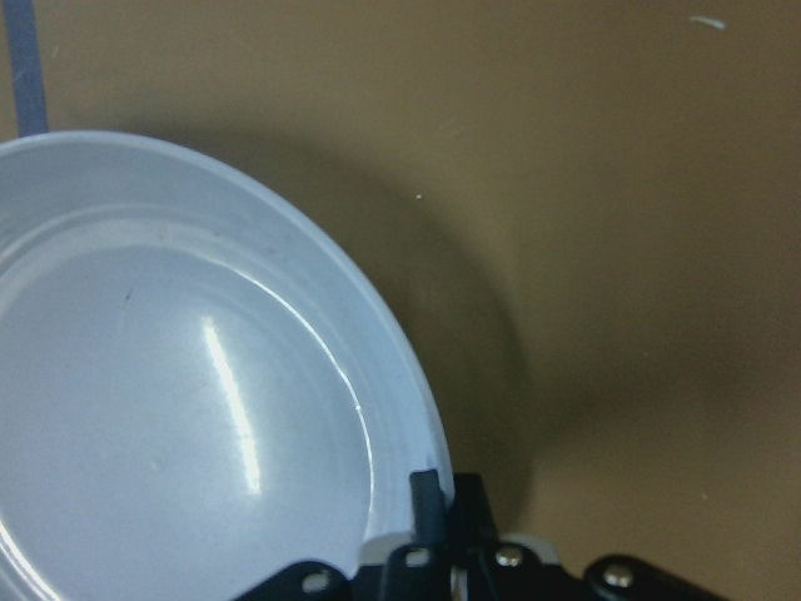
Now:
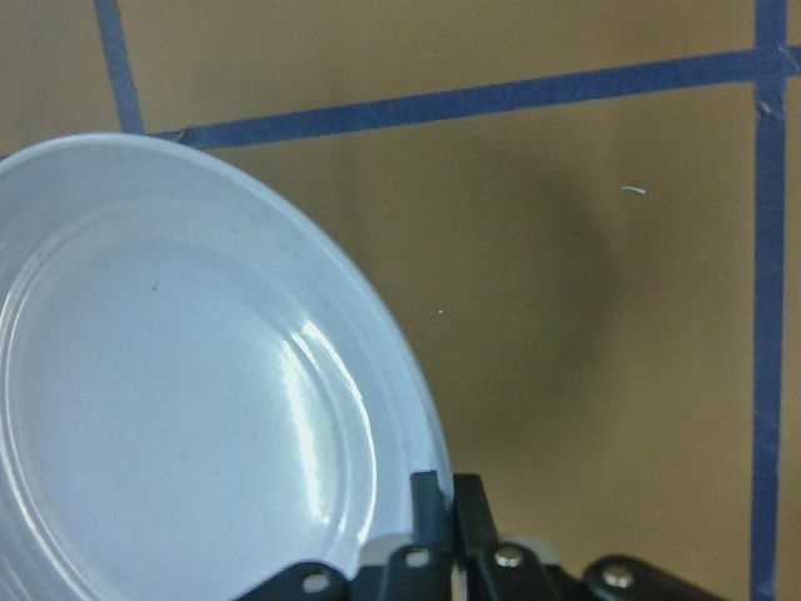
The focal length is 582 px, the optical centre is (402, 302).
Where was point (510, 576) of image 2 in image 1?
on the gripper
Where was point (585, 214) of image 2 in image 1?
[632, 59]
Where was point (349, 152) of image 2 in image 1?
out of view
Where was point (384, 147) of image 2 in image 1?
out of view
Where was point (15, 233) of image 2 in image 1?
out of view
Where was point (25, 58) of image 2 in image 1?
out of view
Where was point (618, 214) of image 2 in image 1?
[681, 60]
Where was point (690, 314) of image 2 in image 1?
[772, 213]
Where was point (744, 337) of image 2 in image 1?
out of view
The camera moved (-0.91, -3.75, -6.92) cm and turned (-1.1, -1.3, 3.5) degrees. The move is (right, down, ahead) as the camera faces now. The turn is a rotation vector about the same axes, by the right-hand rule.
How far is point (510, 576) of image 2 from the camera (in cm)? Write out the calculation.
Match in image 1: it moves with the camera, so can't triangulate
Estimated depth ≈ 10.7 cm
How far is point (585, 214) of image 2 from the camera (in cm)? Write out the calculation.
Match in image 1: (632, 59)
Lens distortion: small
With the camera's turn undone = (632, 59) rotated by (1.1, 1.3, -3.5) degrees = (633, 29)
Disparity in y = 29 - 214 = -185 px
Pixels from centre = 29 - 302 = -273 px
Depth = (focal length × move down - pixels from centre × move ahead) / disparity = (582 × (-3.75) - (-273) × (-6.92)) / (-185) = (-2182.5 - 1889.16) / (-185) = -4071.66 / (-185) = 22.0 cm
